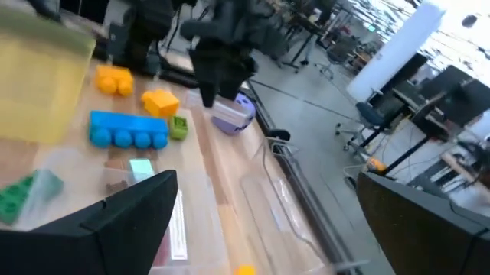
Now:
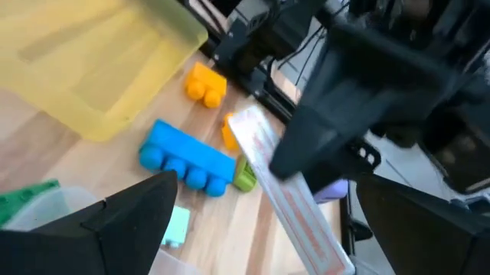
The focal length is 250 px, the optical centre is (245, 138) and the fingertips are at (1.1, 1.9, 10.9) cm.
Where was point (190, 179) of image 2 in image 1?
[138, 142]
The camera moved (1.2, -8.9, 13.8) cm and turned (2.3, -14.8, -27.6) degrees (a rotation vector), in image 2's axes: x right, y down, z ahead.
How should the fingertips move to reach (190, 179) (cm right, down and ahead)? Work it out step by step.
In image 1: (138, 142)
Lens distortion: small
Without the rotation = (138, 142) rotated by (-2.3, 14.8, 27.6) degrees = (213, 119)
Shift in y = 119 - 179 = -60 px
Pixels from centre = 119 - 138 = -19 px
Depth = (focal length · move down - pixels from centre · move ahead) / shift = (250 · (-8.9) - (-19) · 13.8) / (-60) = (-2225 - (-262.2)) / (-60) = -1962.8 / (-60) = 32.7 cm
Right of the camera = (x - centre x) · depth / focal length = (190 - 245) · 32.7 / 250 = -7.2 cm
Down from the camera = (y - centre y) · depth / focal length = (179 - 138) · 32.7 / 250 = 5.4 cm
Offset = (right, down, depth) - fingertips = (-7.2, 5.4, 32.7) - (1.1, 1.9, 10.9) = (-8.3, 3.5, 21.8) cm
If I closed now, would that point be between the fingertips? no
